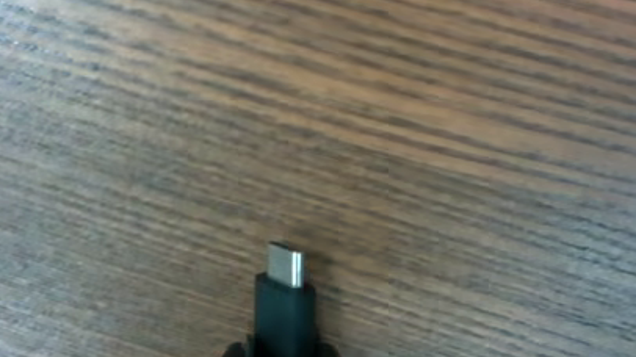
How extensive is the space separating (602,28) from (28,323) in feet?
0.39

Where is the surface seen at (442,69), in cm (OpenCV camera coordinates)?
(2.2, -1.9, 9.1)

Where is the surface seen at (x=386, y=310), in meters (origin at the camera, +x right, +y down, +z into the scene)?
(0.013, 0.025, 0.098)

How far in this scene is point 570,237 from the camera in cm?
9.7

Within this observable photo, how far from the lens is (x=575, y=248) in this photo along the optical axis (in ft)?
0.32

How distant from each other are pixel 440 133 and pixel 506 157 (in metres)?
0.01

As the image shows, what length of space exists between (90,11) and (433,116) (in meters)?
0.06

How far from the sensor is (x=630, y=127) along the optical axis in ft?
0.31

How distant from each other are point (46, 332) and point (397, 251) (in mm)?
71

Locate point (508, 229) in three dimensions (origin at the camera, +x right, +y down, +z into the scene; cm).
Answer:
(3.5, 0.9, 9.6)

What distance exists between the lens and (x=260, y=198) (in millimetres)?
94

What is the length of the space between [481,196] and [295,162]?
0.114 ft

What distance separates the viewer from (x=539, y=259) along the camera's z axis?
0.320ft

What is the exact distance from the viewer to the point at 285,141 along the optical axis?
0.303 ft

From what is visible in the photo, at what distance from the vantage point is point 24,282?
95mm

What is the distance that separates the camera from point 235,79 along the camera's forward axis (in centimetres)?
9.0

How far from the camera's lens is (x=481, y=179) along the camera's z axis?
95 millimetres

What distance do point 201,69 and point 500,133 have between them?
0.06m
